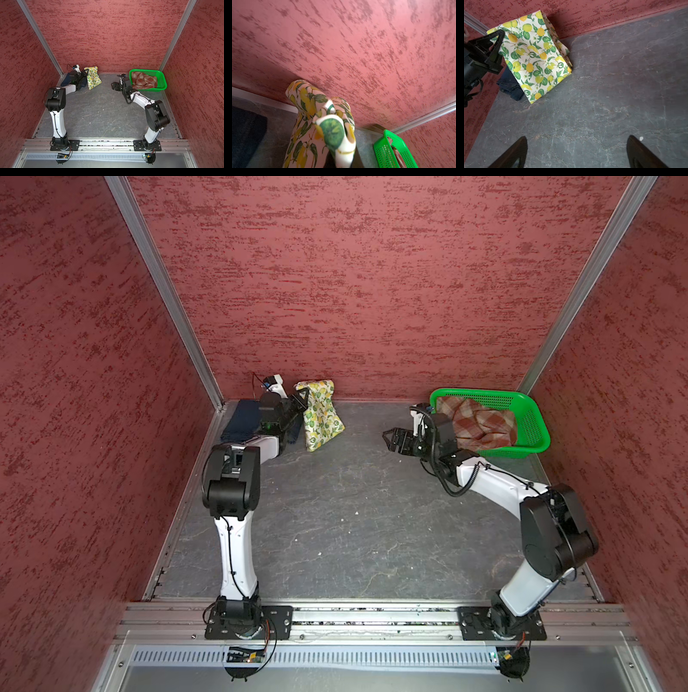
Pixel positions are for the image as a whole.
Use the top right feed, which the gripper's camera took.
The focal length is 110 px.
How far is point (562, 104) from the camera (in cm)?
32.6
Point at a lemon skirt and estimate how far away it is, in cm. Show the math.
Location: (534, 56)
Opposite edges: (508, 68), (558, 37)
Span in pixels = √((558 − 508)² + (68 − 37)²) = 59 px
Actual span ≈ 16.7 cm
Depth = focal length × actual span / span in pixels = 110 × 16.7 / 59 = 31.1 cm
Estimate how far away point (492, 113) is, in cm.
53.1
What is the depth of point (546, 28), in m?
0.31
